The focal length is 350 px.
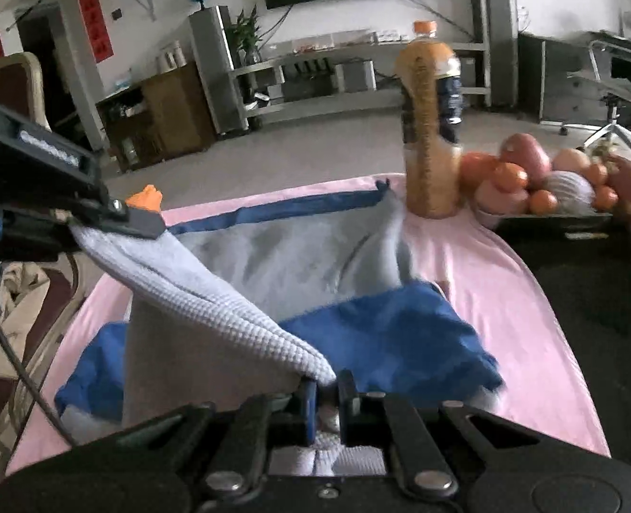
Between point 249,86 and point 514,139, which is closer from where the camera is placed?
point 514,139

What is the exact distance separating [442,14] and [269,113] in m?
1.371

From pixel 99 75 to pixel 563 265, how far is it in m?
3.181

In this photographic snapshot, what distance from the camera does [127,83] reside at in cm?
223.9

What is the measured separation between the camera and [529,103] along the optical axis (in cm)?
183.8

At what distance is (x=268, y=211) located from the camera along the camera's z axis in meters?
0.612

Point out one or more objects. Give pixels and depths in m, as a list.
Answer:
- tall orange juice bottle (431, 128): 0.436 m
- pink cloth-covered table (504, 280): 0.391 m

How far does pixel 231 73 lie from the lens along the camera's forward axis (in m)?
2.070

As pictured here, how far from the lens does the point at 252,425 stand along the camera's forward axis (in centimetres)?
7.4

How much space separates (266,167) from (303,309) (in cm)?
151.7

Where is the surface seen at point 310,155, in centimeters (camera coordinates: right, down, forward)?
(-2.9, -53.1, 182.6)

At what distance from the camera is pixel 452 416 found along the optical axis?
7.6cm

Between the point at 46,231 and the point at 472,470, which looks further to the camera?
the point at 46,231

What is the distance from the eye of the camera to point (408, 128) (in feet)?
1.524

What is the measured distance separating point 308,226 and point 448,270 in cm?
21.6

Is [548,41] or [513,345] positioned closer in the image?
[513,345]

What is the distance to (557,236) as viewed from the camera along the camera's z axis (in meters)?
0.437

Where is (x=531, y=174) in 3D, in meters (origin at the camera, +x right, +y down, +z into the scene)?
(0.303, -0.125, 0.431)
